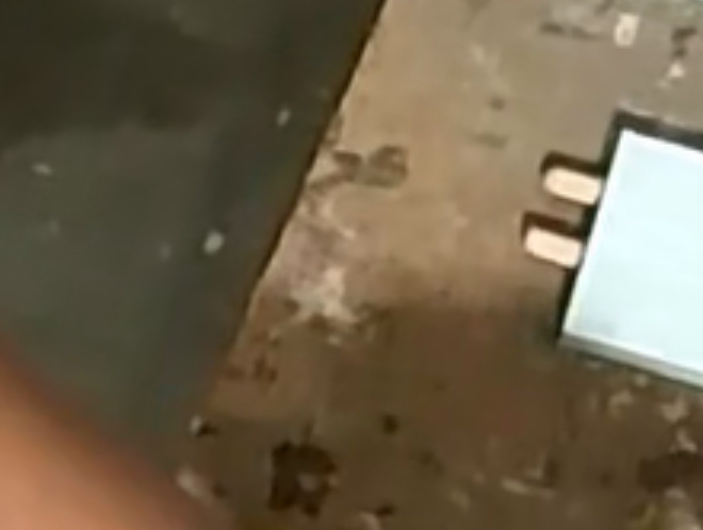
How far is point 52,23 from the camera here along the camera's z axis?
1.509 m

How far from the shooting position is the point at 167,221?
4.721ft

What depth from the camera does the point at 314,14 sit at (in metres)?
1.479

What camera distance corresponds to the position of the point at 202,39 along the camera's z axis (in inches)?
58.81

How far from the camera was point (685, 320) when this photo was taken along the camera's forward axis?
1.719ft

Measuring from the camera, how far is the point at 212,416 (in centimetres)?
54.1

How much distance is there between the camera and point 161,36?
1.500 meters

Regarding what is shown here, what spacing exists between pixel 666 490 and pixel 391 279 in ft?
0.333

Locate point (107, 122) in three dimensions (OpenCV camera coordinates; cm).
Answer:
(-18.8, -10.9, 147.7)

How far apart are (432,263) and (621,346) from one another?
63mm

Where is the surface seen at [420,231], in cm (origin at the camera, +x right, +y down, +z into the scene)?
(2.0, -1.0, 55.5)

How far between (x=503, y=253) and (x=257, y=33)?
0.962 metres

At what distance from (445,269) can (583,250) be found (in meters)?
0.042

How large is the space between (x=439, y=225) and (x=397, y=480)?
7.8 centimetres

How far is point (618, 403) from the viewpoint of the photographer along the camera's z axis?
0.533 m

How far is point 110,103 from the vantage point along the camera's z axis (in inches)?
58.38

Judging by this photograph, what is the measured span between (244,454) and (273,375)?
2.5 cm

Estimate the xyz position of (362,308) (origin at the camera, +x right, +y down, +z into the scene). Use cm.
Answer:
(0.3, 1.3, 54.5)
